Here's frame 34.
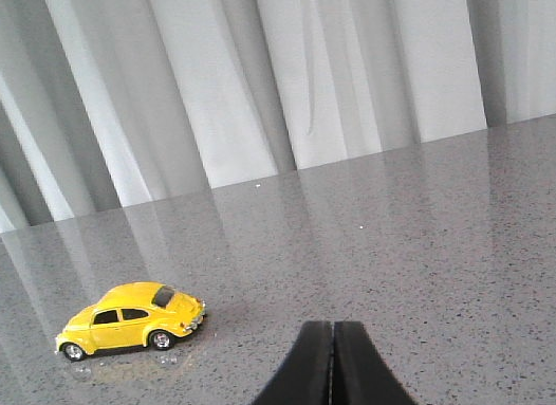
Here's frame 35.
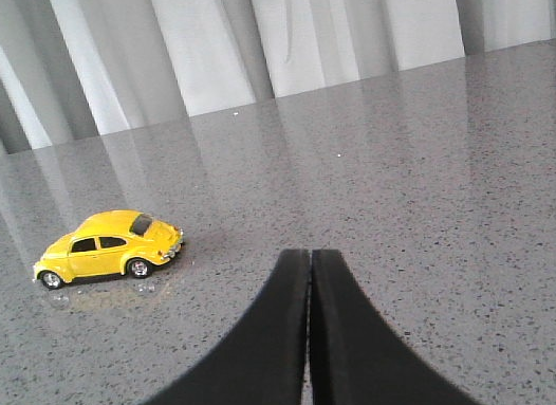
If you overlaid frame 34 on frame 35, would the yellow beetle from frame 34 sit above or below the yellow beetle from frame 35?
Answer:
Below
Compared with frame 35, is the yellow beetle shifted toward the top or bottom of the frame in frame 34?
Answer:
Bottom
